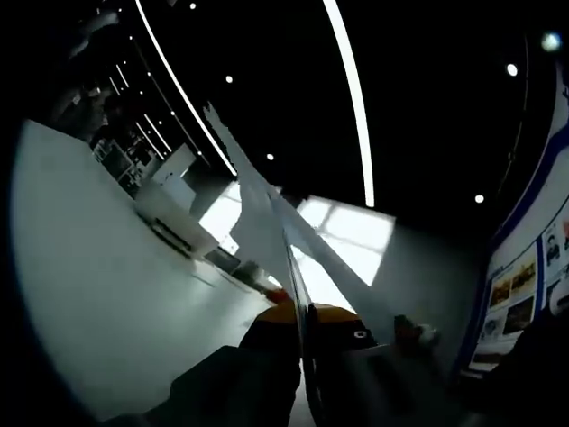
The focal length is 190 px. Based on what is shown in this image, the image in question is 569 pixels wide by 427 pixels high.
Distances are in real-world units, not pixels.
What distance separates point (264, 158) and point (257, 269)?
2379 mm

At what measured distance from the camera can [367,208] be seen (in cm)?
294.6

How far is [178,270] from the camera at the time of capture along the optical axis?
41.2 centimetres

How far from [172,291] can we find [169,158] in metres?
5.566

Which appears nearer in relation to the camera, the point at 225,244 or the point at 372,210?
the point at 372,210

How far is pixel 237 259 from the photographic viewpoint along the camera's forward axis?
1.762 metres

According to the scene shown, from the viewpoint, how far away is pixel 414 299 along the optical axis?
5.867 feet

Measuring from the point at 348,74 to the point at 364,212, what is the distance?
2.189 metres

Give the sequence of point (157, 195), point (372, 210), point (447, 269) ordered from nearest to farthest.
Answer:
point (157, 195)
point (447, 269)
point (372, 210)

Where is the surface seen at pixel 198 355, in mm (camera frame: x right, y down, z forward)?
(-93, 145, 141)

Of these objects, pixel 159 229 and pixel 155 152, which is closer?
pixel 159 229

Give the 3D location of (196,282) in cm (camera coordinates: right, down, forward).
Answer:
(-23.8, 18.0, 44.2)

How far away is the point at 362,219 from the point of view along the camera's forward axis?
9.387ft

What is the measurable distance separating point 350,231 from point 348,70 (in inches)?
88.37

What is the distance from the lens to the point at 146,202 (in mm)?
569

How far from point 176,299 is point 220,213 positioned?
4236 mm

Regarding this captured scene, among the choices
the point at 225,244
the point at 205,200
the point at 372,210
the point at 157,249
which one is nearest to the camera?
the point at 157,249

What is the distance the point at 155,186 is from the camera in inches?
22.91

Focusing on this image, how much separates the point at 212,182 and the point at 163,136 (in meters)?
2.817

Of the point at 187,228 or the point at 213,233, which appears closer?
the point at 187,228

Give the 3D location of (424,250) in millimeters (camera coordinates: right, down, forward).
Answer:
(1947, 533, 2105)

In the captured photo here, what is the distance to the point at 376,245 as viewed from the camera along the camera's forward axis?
98.13 inches

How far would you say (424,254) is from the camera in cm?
207.4
